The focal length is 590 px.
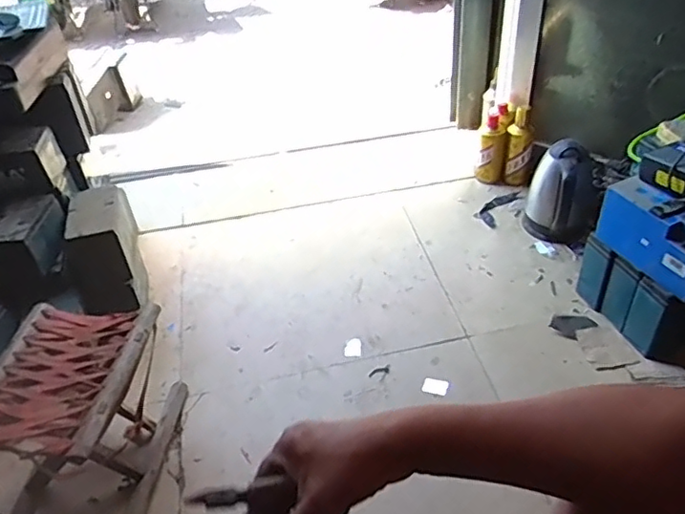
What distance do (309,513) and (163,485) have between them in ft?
2.197

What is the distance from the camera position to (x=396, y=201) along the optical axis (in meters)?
1.597

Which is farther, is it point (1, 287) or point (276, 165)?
point (276, 165)

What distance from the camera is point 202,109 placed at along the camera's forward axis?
233.2 centimetres

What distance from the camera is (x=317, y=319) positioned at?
131.4 centimetres

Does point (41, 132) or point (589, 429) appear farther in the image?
point (41, 132)

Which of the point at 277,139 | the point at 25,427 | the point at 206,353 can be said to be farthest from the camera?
the point at 277,139

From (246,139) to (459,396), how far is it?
1.460 meters

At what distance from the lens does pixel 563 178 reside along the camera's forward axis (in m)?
1.306

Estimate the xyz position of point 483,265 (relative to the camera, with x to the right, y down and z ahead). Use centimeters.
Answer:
(33.3, 1.9, 138.2)

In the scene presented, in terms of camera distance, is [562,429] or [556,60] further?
[556,60]

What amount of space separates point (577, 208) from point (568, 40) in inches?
16.30

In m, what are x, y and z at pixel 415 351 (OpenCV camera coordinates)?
(0.150, 0.194, 1.218)

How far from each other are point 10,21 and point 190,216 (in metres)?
0.647

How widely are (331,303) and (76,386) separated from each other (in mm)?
571

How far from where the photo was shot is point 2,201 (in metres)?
1.212

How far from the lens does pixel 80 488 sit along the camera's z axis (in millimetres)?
1033

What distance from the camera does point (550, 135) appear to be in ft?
5.266

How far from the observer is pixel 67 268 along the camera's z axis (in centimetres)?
119.5

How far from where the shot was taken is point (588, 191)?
1.385 metres

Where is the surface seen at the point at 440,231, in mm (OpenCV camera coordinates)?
(250, -64, 1492)

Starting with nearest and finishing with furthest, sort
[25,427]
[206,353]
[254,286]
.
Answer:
[25,427] < [206,353] < [254,286]

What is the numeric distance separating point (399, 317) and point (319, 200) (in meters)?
0.520
